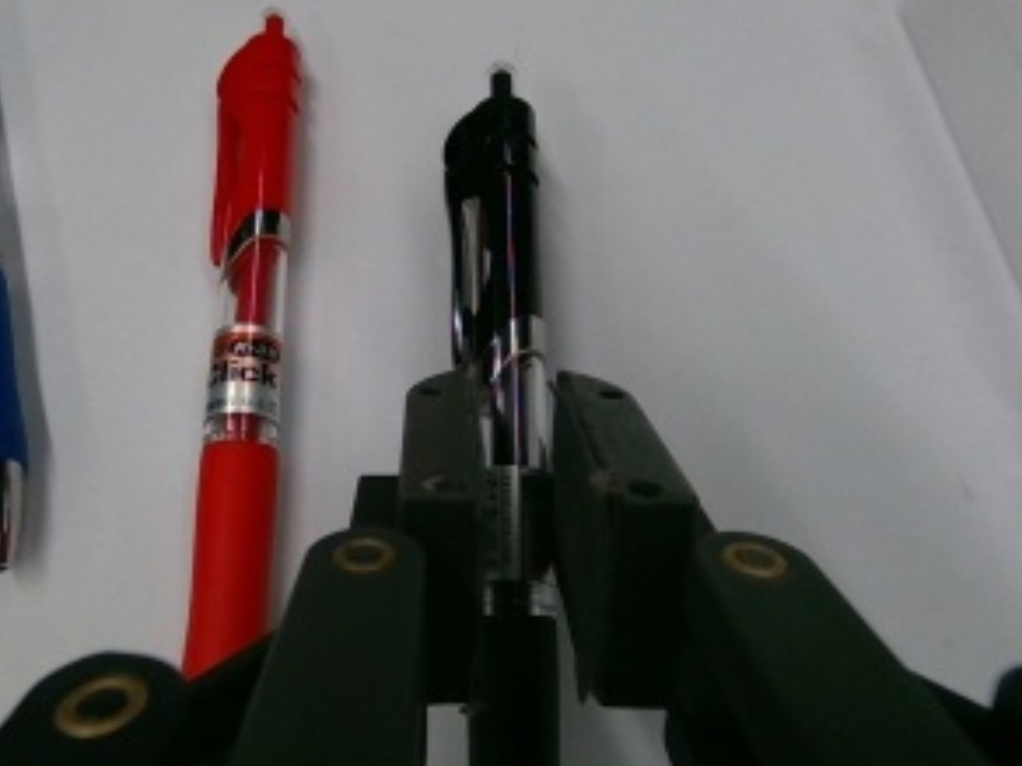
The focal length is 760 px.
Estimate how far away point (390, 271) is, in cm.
13.8
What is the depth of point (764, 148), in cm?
14.5
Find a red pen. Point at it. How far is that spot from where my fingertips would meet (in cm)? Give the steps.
Where the fingertips would meet: pixel (496, 421), depth ≈ 11.2 cm
Red pen: pixel (260, 75), depth ≈ 14.6 cm
Ahead = object depth - fingertip depth = 14.6 - 11.2 = 3.4 cm
Right of the fingertips ≈ -4.3 cm
Down from the fingertips ≈ -6.5 cm
Total distance = √(ahead² + right² + down²) = √(3.4² + (-4.3)² + (-6.5)²) = 8.5 cm
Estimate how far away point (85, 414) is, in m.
0.129
